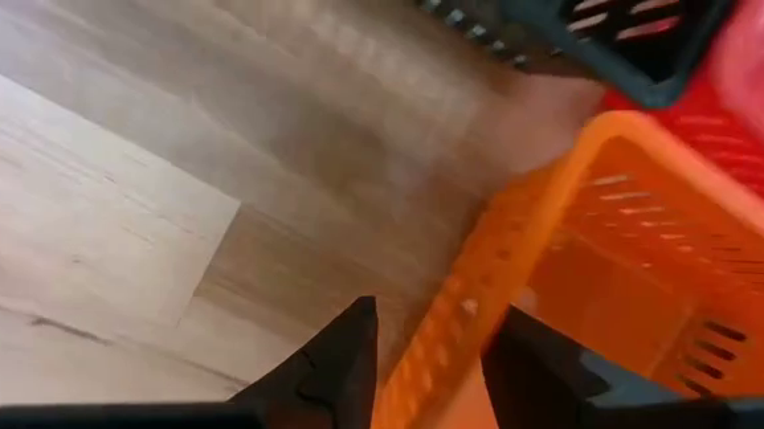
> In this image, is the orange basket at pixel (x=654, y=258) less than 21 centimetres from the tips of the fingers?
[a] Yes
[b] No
a
